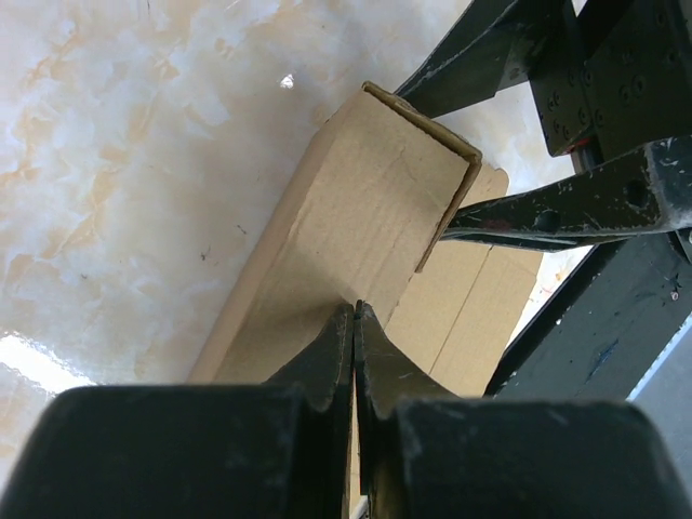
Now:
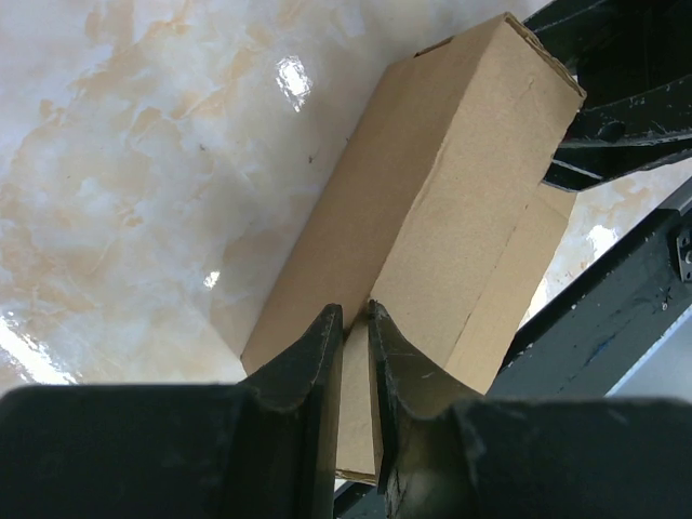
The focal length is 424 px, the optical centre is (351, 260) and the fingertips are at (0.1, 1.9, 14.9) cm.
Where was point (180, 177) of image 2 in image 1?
[69, 310]
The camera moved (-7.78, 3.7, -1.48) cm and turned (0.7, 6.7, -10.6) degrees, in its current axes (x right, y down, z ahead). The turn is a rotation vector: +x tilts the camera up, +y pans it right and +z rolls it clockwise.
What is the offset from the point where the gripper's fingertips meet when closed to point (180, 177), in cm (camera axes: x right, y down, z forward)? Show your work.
Match in image 1: (69, 310)
Lens distortion: small
Without the rotation = (69, 310) rotated by (-0.7, -6.7, 10.6) degrees = (-15, 258)
Parallax in x = -15 − 180 = -195 px
Pixels from centre = -15 − 351 = -366 px
Depth = (focal length × move right − pixels from centre × move ahead) / parallax = (424 × (-7.78) − (-366) × (-1.48)) / (-195) = (-3298.72 − 541.68) / (-195) = -3840.4 / (-195) = 19.7 cm
Right of the camera = (x − centre x) × depth / focal length = (180 − 351) × 19.7 / 424 = -7.9 cm
Down from the camera = (y − centre y) × depth / focal length = (177 − 260) × 19.7 / 424 = -3.9 cm
From the fingertips = (right, down, depth) − fingertips = (-7.9, -3.9, 19.7) − (0.1, 1.9, 14.9) = (-8.0, -5.8, 4.8) cm
Between the fingers? no
